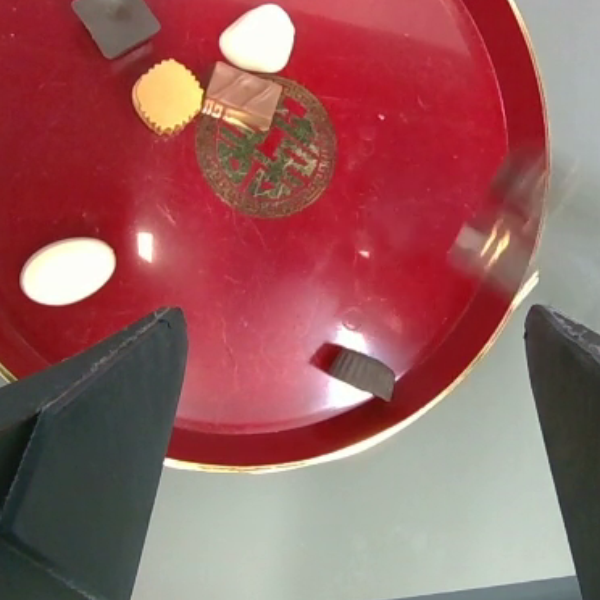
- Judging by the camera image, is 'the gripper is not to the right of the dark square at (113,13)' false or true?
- false
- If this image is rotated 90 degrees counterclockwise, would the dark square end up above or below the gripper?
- below
